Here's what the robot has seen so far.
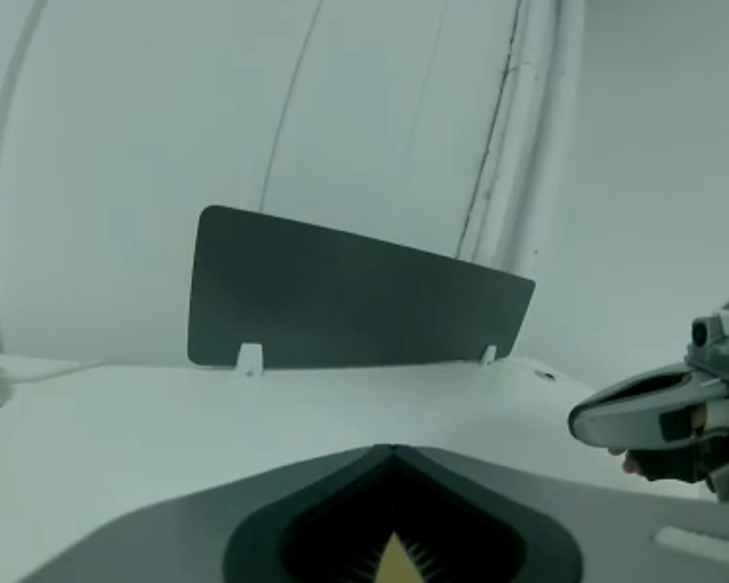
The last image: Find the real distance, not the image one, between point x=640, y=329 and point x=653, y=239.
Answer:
266 mm
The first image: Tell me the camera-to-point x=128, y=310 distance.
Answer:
431 mm
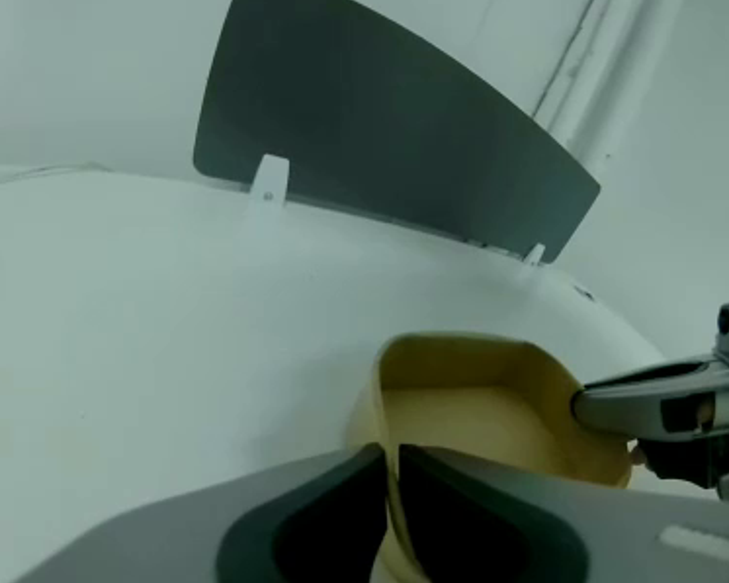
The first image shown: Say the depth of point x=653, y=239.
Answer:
620 mm
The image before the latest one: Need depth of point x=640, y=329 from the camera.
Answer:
638 mm
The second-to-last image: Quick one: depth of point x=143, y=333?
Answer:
452 mm
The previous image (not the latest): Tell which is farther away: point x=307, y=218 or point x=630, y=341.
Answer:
point x=630, y=341
